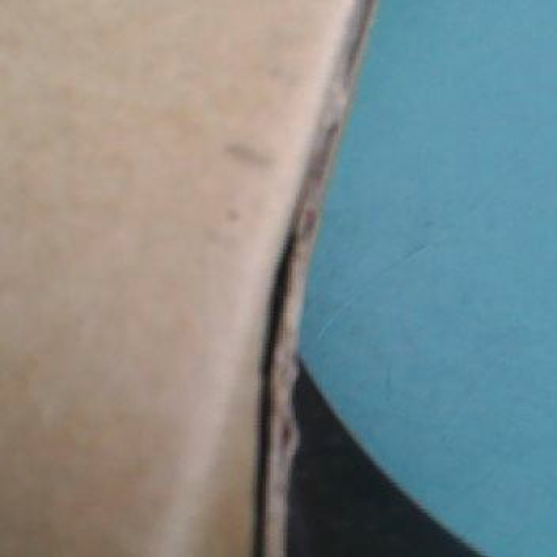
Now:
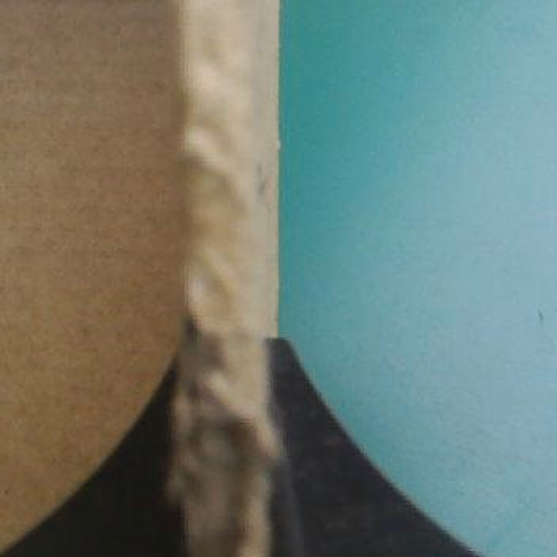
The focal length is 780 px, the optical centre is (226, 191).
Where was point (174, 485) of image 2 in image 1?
on the gripper
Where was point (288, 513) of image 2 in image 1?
on the gripper
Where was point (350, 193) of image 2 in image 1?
out of view
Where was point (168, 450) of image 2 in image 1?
on the gripper
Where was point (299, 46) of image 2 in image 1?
out of view
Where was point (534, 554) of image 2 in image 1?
out of view
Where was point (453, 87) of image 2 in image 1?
out of view
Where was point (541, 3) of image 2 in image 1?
out of view
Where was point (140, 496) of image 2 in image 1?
on the gripper
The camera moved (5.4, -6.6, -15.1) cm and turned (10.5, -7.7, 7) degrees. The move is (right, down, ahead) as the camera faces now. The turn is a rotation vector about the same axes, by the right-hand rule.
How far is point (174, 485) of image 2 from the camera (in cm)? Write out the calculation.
Match in image 1: it moves with the camera, so can't triangulate
Depth by eye ≈ 8.0 cm
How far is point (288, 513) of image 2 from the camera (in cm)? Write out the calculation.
Match in image 1: it moves with the camera, so can't triangulate
Depth by eye ≈ 7.5 cm
